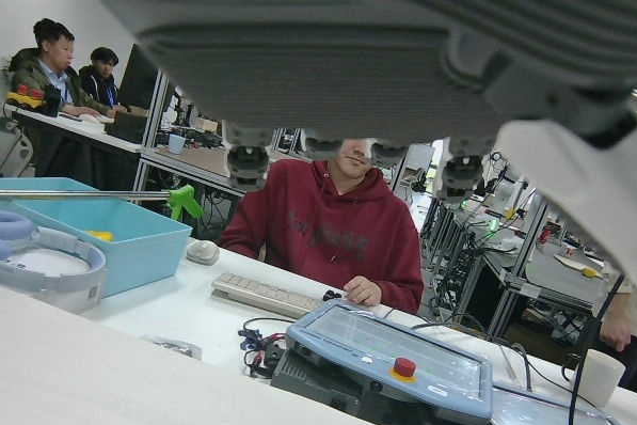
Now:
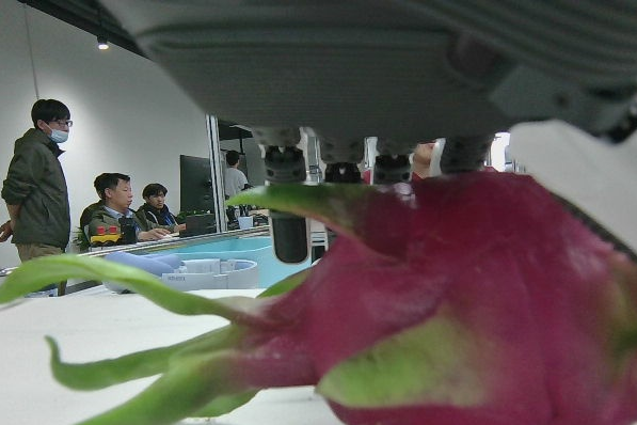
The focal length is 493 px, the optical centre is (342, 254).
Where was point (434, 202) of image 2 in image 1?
out of view
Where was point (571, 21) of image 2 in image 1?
on the gripper
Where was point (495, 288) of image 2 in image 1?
out of view
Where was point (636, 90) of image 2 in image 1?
on the gripper
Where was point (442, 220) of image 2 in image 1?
out of view
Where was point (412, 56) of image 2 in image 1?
on the gripper
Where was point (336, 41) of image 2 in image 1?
on the gripper
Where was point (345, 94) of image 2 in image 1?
on the gripper
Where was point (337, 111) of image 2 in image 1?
on the gripper
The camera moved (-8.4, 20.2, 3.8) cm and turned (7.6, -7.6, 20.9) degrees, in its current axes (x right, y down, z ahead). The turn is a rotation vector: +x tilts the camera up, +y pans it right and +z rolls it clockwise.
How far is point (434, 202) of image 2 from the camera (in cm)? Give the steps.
Same point in image 1: out of view, so can't triangulate
Estimated depth ≈ 11.9 cm
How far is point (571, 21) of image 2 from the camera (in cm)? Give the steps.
Same point in image 1: it moves with the camera, so can't triangulate
Estimated depth ≈ 6.3 cm
